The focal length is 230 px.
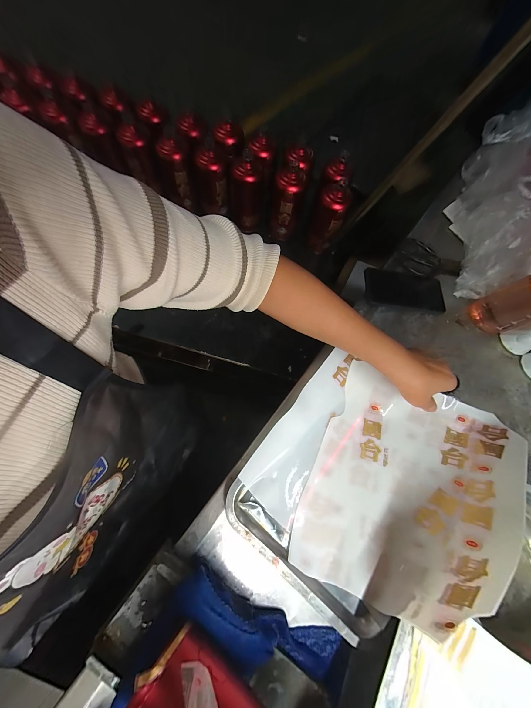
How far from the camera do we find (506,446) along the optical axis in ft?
1.068

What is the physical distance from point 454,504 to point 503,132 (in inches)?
26.71

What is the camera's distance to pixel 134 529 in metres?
0.339

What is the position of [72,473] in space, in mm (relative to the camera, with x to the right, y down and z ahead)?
(-143, 89, 172)

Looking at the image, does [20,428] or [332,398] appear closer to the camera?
[20,428]

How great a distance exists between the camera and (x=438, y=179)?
72.8cm

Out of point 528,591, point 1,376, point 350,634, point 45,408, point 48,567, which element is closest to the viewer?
point 1,376

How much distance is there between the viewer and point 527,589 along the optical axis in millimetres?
321

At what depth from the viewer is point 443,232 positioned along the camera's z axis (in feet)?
1.786

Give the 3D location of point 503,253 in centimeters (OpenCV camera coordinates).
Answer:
(42.8, -18.1, 41.7)

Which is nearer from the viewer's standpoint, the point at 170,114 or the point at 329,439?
the point at 329,439

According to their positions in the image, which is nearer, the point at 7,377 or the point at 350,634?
the point at 7,377

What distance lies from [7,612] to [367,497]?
0.378 metres

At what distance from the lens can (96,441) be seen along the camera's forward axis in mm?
198

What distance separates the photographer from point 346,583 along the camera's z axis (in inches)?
11.80

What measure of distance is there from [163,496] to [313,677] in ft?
0.947

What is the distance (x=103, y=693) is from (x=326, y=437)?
14.70 inches

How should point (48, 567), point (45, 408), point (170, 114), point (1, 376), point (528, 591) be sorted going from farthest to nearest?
point (170, 114) → point (528, 591) → point (48, 567) → point (45, 408) → point (1, 376)

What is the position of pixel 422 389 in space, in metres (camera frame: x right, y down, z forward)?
(0.208, 0.047, 0.306)

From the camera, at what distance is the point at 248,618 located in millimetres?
269

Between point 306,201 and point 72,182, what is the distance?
1.804 feet

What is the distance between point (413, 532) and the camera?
321 millimetres
